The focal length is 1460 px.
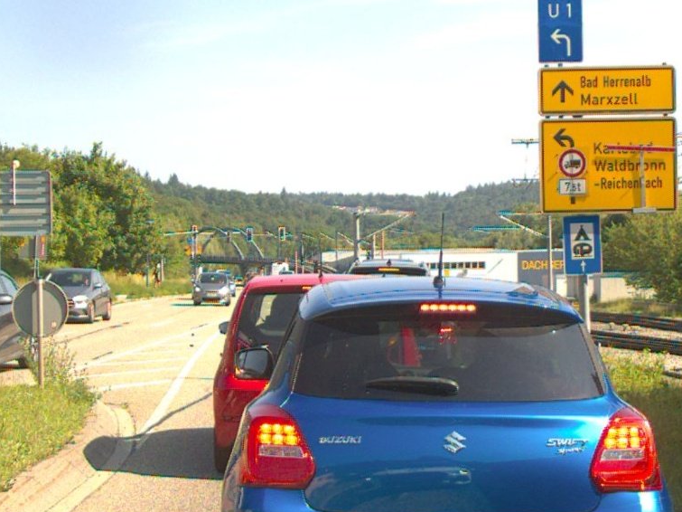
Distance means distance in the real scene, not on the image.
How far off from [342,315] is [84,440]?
6638 millimetres

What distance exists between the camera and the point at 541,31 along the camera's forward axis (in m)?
19.4

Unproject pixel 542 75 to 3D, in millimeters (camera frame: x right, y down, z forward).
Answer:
(2660, -2265, 19327)

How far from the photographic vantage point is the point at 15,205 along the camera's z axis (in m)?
60.0

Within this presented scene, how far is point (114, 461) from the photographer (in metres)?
11.6

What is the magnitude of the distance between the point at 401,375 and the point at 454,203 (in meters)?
13.1

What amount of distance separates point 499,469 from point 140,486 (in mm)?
5577

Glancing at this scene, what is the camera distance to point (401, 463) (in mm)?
5258

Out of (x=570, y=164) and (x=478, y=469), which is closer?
(x=478, y=469)

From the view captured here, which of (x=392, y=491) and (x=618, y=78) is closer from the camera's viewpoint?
(x=392, y=491)

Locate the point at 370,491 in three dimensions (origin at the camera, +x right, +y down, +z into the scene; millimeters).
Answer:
(106, 806, 5227)

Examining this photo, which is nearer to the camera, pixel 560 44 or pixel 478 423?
pixel 478 423

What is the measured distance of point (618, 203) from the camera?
1927 cm

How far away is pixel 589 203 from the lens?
759 inches

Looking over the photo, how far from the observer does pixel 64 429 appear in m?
12.0

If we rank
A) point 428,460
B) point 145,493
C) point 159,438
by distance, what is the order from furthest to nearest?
point 159,438 → point 145,493 → point 428,460

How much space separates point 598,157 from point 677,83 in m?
1.39

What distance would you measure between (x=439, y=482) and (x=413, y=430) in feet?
0.66

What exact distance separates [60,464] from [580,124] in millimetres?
10689

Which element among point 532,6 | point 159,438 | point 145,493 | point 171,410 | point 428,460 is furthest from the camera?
point 532,6

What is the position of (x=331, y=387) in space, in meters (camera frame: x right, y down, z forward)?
(-0.05, 0.55, 6.45)

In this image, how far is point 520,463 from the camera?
5.23 metres

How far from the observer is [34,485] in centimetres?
964
